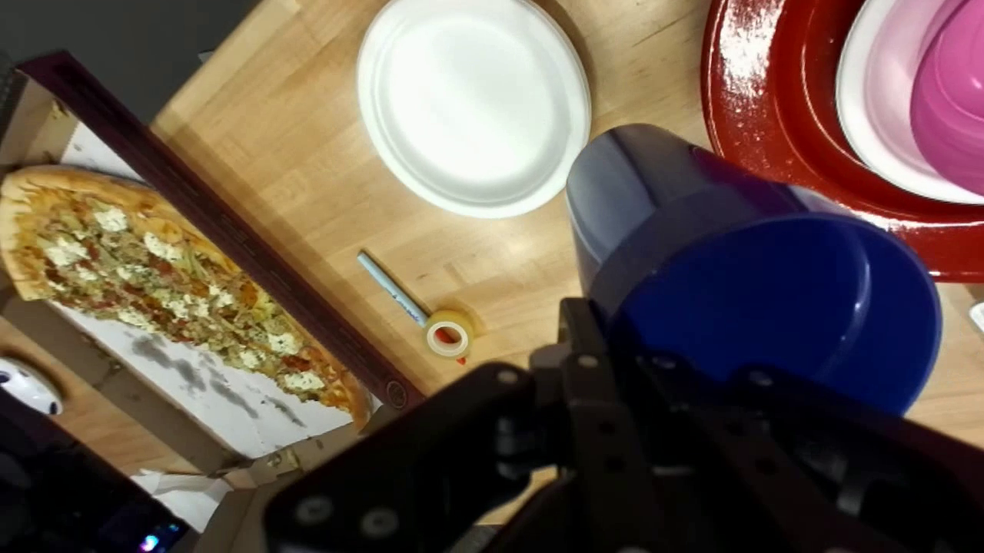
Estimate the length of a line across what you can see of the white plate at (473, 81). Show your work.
Physical span ≈ 15.2 cm
Opposite edges: (360, 109), (590, 109)
Span in pixels = 590 - 360 = 230 px
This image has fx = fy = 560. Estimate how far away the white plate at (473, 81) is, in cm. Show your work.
Depth = focal length * physical span / span in pixels = 560 * 15.2 / 230 = 37.0 cm
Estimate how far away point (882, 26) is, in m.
0.26
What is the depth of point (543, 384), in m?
0.13
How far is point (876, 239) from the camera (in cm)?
15.3
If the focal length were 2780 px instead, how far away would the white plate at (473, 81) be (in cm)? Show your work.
Depth = focal length * physical span / span in pixels = 2780 * 15.2 / 230 = 183.7 cm
